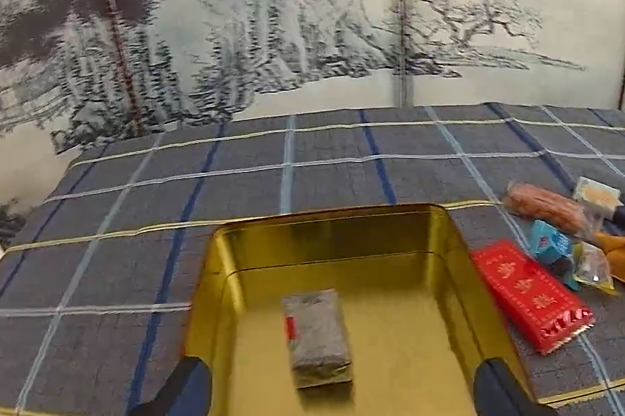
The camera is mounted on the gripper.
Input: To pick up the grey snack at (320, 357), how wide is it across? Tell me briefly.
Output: Somewhere near 35 mm.
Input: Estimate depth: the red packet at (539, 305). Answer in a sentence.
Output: It's 274 mm away.
